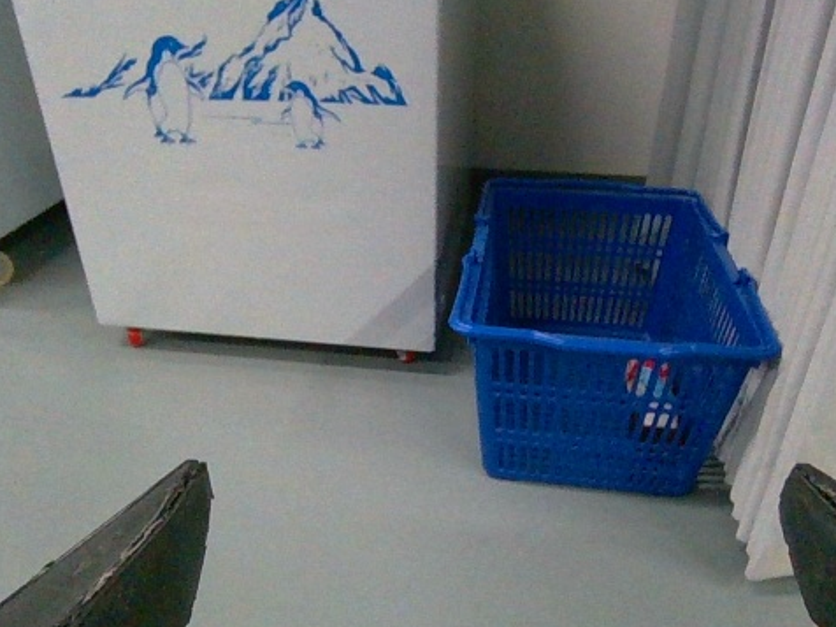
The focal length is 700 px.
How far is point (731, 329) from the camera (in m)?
0.80
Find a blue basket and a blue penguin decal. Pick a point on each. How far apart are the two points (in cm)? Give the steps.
Blue basket: at (610, 315), depth ≈ 109.8 cm
Blue penguin decal: at (169, 86), depth ≈ 83.9 cm
Offset across the image ≈ 65.4 cm
Depth offset = 109.8 − 83.9 = 25.9 cm
Straight-line distance = √(offset across the image² + depth offset²) = √(65.4² + 25.9²) = 70.3 cm
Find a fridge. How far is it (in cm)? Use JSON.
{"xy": [250, 67], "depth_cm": 81.5}
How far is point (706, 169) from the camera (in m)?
1.05
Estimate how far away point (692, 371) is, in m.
0.74
